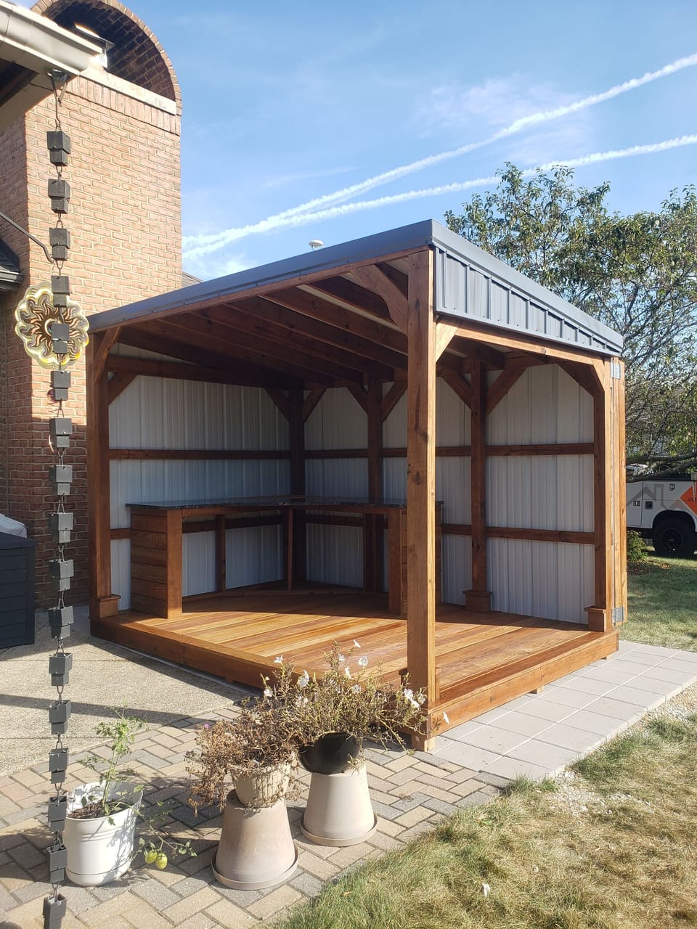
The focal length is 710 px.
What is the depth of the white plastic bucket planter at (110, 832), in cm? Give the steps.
Endpoints: (99, 781), (99, 886)
Real size ≈ 39.2 cm
Apparent size = 886 - 781 = 105 px
Distance = focal length · real size / apparent size = 710 · 39.2 / 105 = 265.1 cm
